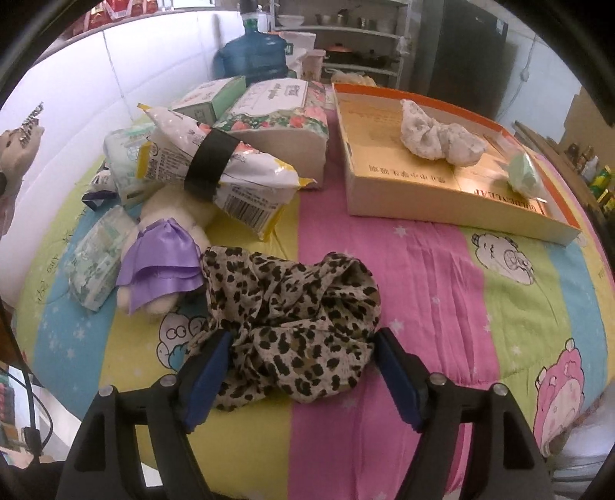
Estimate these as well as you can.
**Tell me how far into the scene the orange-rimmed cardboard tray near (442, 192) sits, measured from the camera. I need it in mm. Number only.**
130

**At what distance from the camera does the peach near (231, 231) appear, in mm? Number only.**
no peach in this image

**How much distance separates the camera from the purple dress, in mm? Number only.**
96

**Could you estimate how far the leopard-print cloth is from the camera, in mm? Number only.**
103

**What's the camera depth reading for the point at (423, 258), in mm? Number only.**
141

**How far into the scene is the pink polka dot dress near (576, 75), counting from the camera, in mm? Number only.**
not in frame

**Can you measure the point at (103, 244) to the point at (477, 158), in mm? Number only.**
314

